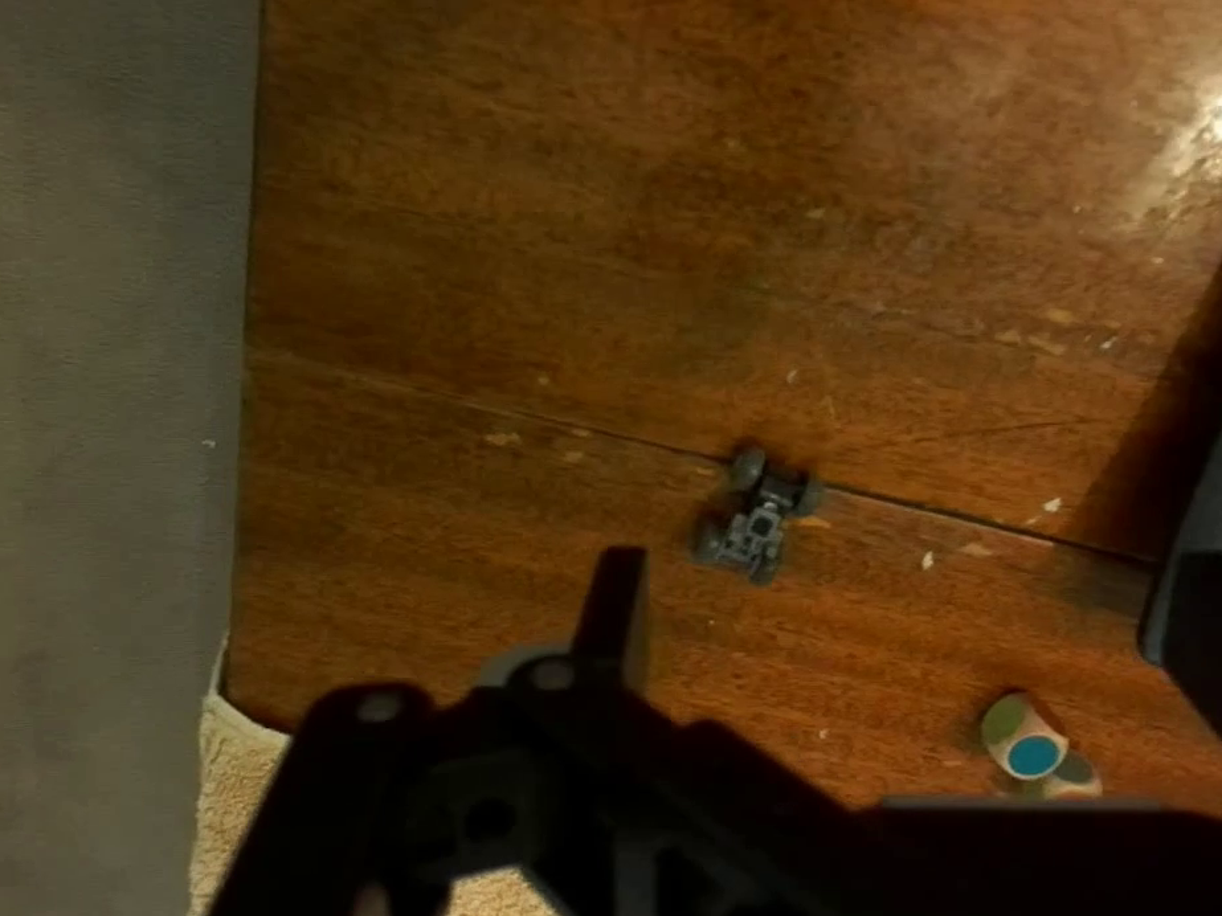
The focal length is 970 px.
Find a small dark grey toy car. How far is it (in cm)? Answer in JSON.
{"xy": [740, 540], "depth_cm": 27.6}
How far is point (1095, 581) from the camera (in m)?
0.299
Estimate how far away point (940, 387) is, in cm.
27.2
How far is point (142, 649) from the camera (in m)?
1.238
